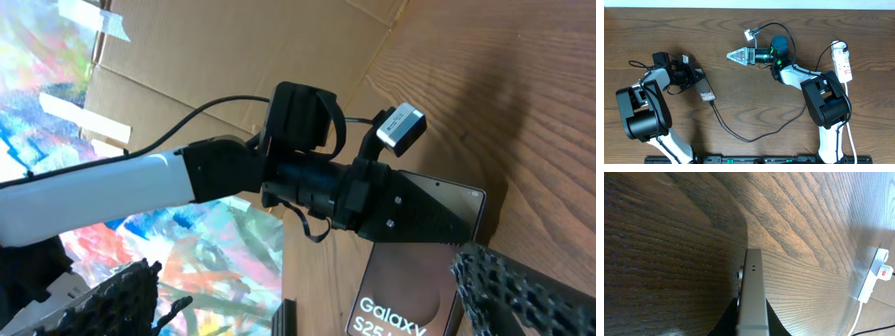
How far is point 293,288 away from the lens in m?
0.615

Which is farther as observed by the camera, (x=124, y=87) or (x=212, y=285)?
(x=212, y=285)

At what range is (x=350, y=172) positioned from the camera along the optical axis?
262 mm

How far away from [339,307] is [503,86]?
340 mm

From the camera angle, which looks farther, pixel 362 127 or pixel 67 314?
pixel 362 127

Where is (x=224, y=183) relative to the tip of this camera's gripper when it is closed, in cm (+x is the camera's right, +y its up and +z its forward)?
(-6.7, 1.9, 19.3)

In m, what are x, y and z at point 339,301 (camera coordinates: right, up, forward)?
(0.063, -0.193, 0.430)

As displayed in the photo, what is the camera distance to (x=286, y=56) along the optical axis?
0.738m

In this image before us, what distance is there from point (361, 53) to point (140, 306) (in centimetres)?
74.8

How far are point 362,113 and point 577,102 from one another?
435 millimetres

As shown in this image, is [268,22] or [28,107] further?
[28,107]

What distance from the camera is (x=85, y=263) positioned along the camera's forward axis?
104.5cm

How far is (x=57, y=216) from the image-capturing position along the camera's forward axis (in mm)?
268

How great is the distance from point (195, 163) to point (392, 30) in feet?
2.014

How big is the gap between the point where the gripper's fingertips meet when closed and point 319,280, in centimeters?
45.7

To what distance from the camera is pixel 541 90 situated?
26.6 centimetres

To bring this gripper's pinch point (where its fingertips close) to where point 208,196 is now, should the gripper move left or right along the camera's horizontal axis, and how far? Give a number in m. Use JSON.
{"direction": "left", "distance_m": 0.083}

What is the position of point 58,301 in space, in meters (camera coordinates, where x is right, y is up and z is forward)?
(-0.240, -0.137, 0.303)

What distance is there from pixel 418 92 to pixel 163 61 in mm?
606

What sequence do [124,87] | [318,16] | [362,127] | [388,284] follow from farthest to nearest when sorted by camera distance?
[124,87] > [318,16] > [362,127] > [388,284]

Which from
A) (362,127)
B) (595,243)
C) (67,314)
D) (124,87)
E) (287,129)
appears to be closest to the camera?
(67,314)

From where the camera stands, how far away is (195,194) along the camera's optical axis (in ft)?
0.940

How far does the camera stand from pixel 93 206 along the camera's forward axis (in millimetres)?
274

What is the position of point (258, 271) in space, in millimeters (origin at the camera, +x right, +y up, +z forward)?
(-127, -369, 1068)

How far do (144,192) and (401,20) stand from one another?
25.43 inches

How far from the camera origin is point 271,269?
1.064 metres

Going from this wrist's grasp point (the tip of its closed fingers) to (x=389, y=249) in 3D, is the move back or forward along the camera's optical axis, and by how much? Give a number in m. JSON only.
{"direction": "forward", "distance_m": 0.181}
